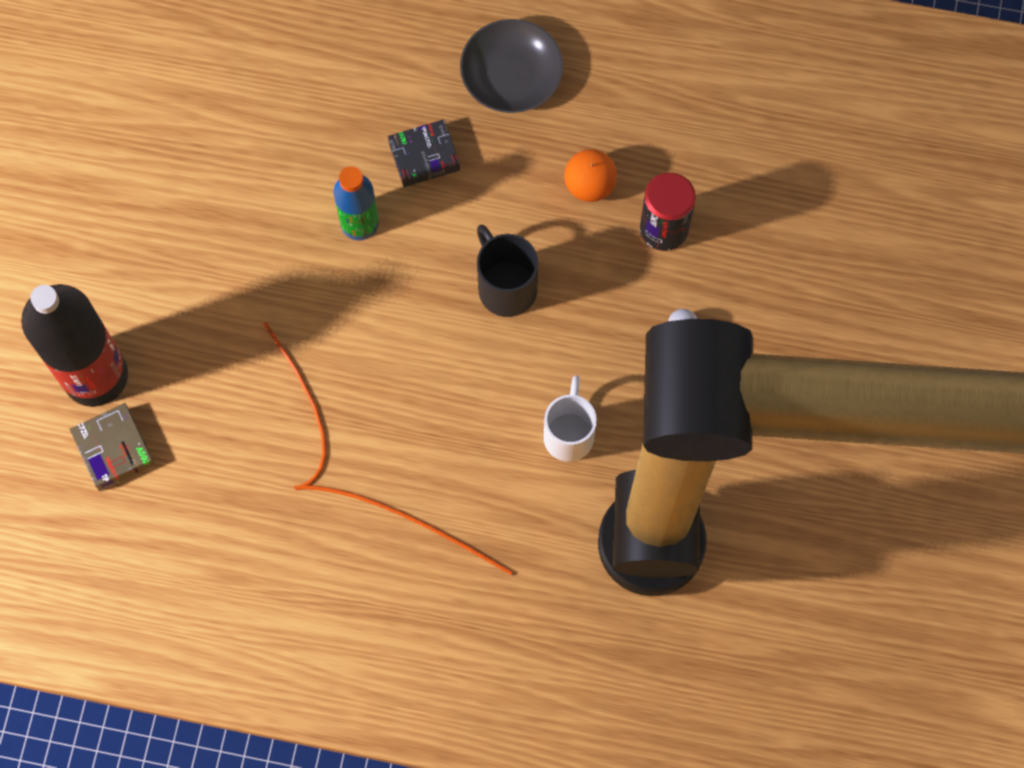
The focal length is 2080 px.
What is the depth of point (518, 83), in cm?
285.4
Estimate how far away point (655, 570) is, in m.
2.55
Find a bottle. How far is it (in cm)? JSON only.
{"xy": [74, 344], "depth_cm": 250.2}
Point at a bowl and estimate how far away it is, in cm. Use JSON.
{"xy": [511, 65], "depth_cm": 286.2}
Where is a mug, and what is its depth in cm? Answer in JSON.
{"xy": [506, 273], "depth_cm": 277.3}
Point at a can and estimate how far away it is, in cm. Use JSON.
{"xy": [667, 211], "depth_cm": 267.2}
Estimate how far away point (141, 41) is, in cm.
287.8
